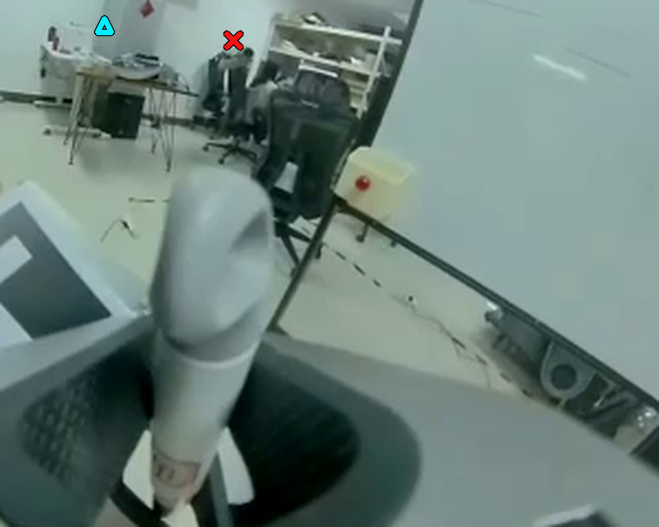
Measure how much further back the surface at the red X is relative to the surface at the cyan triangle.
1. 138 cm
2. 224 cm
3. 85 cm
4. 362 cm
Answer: 1.
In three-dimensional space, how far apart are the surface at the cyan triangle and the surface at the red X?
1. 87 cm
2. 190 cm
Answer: 2.
